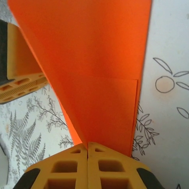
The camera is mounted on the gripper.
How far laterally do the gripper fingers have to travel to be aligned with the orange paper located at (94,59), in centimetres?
0.4 cm right.
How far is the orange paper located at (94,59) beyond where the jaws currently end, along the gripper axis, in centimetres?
Roughly 2.5 cm.
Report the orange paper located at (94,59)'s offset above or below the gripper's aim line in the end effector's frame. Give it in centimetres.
4.9 cm up.
